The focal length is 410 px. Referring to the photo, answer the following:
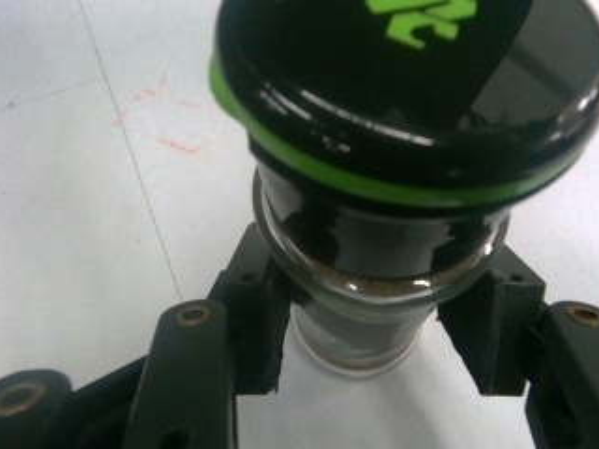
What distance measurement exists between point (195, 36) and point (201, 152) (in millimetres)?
75

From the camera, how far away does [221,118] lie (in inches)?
7.09

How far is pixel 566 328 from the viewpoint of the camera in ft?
0.195

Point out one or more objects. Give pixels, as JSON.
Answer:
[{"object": "small glass jar", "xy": [371, 281]}]

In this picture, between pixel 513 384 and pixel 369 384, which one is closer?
pixel 513 384

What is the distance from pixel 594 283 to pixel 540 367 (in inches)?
3.68

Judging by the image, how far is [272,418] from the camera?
0.399 feet

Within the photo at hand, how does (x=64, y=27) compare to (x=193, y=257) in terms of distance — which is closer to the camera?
(x=193, y=257)

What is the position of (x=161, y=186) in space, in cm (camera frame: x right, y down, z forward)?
(-5.4, -1.5, 16.5)

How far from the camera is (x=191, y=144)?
17.4cm

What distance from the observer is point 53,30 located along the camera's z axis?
0.705ft

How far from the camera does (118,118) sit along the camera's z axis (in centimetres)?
18.3

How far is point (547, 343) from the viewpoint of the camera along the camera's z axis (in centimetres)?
6.2

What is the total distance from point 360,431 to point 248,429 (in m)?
0.033

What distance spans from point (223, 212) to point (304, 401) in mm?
74

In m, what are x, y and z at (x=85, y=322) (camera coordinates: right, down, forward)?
(-0.071, 0.033, 0.140)

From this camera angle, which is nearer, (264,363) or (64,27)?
(264,363)

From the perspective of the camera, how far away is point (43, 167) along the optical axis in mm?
173
